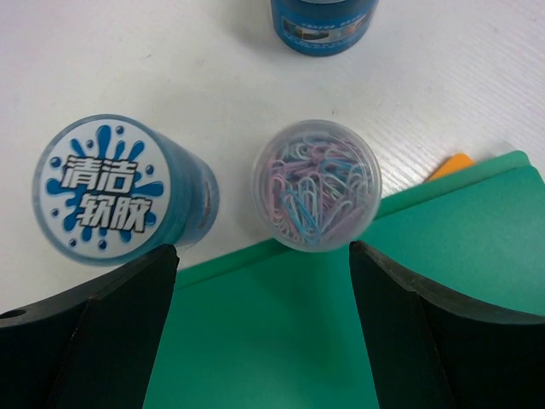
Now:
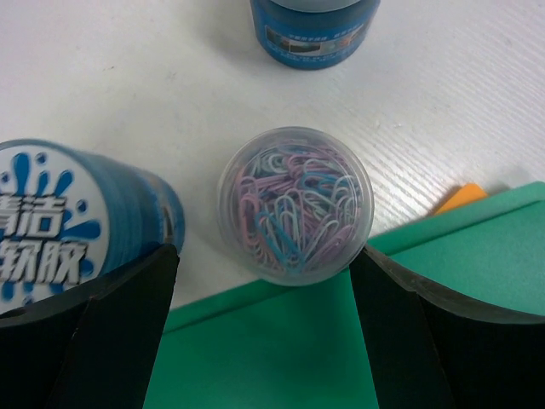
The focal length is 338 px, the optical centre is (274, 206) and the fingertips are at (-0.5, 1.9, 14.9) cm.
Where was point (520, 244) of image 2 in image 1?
[502, 203]
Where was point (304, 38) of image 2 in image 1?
[315, 27]
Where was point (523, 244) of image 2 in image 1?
[504, 203]
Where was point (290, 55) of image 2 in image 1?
[303, 43]
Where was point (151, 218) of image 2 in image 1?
[197, 188]
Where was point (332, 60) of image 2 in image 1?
[339, 47]
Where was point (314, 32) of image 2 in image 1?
[323, 21]
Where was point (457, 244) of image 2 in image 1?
[448, 204]
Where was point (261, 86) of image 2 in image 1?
[278, 70]
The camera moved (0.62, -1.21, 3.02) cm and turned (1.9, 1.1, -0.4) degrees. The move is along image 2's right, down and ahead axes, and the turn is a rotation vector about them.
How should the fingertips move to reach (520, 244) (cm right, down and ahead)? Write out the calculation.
Same point in image 1: (502, 203)
Lens distortion: small
Corrected for the turn = (502, 203) rotated by (-1.9, -1.1, 0.4) degrees = (493, 216)
Disparity in y = 216 - 244 = -28 px
Pixels from centre = 216 - 206 = 10 px
Depth = (focal length * move down - pixels from centre * move ahead) / disparity = (338 * (-1.21) - 10 * 3.02) / (-28) = (-408.98 - 30.2) / (-28) = -439.18 / (-28) = 15.7 cm
Right of the camera ≈ 11.6 cm
Down from the camera ≈ 1.8 cm
From the fingertips = (right, down, depth) - fingertips = (11.6, 1.8, 15.7) - (-0.5, 1.9, 14.9) = (12.1, -0.1, 0.8) cm
Between the fingers? no
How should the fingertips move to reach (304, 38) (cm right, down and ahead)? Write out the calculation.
Same point in image 1: (315, 27)
Lens distortion: small
Corrected for the turn = (315, 27) rotated by (-1.9, -1.1, 0.4) degrees = (309, 42)
Disparity in x = 309 - 304 = 5 px, too small to triangulate
Estimated depth ≈ 14.5 cm
Right of the camera = (x - centre x) * depth / focal length = (304 - 274) * 14.5 / 338 = 1.3 cm
Down from the camera = (y - centre y) * depth / focal length = (38 - 206) * 14.5 / 338 = -7.2 cm
From the fingertips = (right, down, depth) - fingertips = (1.3, -7.2, 14.5) - (-0.5, 1.9, 14.9) = (1.8, -9.1, -0.4) cm
Between the fingers? no
